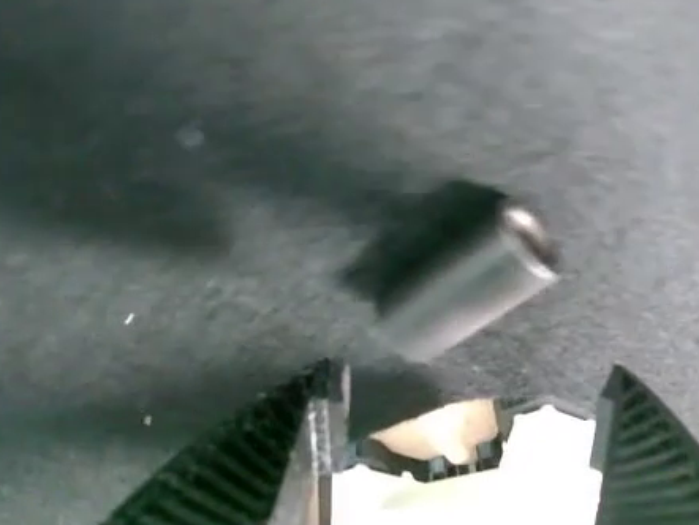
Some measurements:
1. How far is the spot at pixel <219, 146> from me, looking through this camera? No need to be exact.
13 cm
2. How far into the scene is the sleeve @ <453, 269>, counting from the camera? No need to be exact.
14 cm
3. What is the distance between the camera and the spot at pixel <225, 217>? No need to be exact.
14 cm
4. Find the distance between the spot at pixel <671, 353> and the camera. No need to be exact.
18 cm
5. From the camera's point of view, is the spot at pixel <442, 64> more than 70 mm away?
yes
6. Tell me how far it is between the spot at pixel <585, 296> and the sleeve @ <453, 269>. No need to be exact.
4 cm
